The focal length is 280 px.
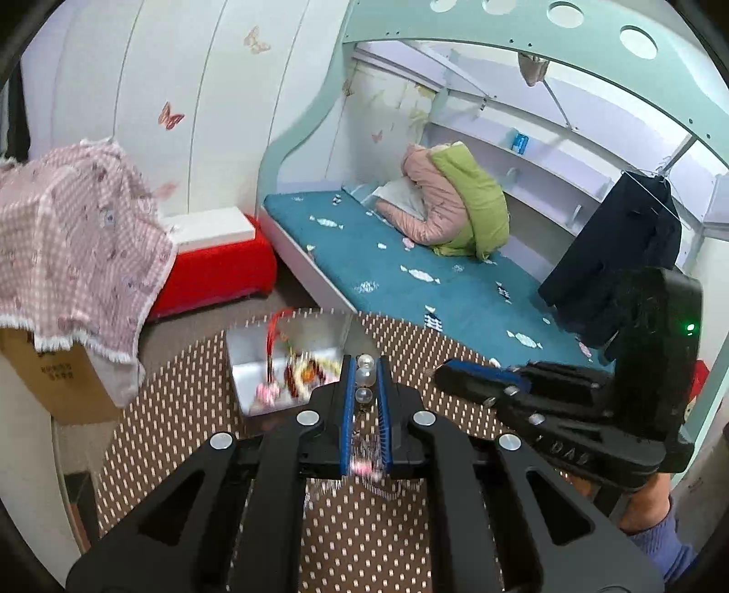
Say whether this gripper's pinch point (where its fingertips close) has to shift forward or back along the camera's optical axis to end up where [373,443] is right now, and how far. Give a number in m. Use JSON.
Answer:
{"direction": "forward", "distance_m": 0.128}

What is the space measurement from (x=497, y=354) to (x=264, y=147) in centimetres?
138.8

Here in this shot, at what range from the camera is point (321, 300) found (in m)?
1.051

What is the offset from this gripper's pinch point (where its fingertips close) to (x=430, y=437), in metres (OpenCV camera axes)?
(0.019, 0.005, -0.062)

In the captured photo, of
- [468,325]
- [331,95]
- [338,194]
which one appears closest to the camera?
[468,325]

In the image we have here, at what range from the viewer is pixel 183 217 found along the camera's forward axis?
3.611 feet

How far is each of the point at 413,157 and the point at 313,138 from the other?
21.64 inches

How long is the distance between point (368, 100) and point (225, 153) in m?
0.859

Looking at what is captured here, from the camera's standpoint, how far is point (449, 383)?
0.508ft

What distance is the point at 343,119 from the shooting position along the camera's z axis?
1357 mm

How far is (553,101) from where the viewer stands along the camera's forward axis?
3.481ft

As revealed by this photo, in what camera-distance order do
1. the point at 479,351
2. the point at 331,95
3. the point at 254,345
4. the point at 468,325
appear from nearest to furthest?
1. the point at 254,345
2. the point at 479,351
3. the point at 468,325
4. the point at 331,95

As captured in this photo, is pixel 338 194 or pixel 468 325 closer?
pixel 468 325

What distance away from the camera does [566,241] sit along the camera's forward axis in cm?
125.9

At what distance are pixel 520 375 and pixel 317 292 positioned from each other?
3.138ft

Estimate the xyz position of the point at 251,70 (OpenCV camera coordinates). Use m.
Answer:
(-0.513, -1.014, 0.891)

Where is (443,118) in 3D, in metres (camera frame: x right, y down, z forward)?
(0.556, -1.237, 1.647)

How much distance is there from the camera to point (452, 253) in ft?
4.453

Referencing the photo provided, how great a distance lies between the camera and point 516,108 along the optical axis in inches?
49.14

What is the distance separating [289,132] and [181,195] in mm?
623

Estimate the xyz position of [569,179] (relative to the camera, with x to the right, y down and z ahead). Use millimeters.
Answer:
(1136, -631, 1149)

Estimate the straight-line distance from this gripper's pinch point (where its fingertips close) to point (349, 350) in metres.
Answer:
0.200

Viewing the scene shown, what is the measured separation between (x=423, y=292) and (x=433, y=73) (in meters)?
1.520

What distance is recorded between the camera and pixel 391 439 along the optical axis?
0.070 meters

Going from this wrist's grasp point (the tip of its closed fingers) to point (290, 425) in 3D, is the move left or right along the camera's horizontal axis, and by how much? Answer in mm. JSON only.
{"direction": "left", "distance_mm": 22}

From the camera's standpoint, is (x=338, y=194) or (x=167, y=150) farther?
(x=338, y=194)
